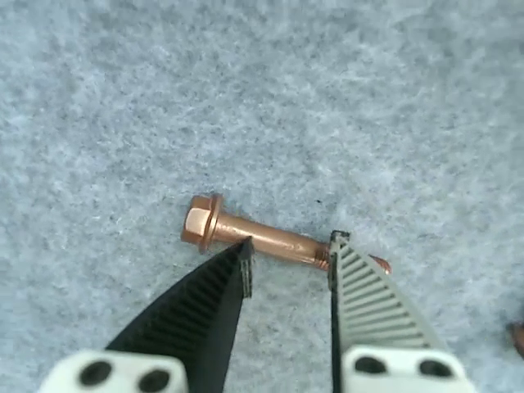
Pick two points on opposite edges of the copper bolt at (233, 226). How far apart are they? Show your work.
True size ≈ 3.6 cm
Opposite edges: (185, 219), (309, 237)
Size in pixels = √((309 - 185)² + (237 - 219)²) = 125 px
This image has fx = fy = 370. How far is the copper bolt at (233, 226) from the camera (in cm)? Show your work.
Distance from the camera = focal length · true size / size in pixels = 370 · 3.6 / 125 = 10.7 cm
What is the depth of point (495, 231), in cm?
9.9
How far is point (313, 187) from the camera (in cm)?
9.6
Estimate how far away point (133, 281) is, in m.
0.123
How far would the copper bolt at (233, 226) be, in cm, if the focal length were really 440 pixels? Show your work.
Distance from the camera = focal length · true size / size in pixels = 440 · 3.6 / 125 = 12.7 cm
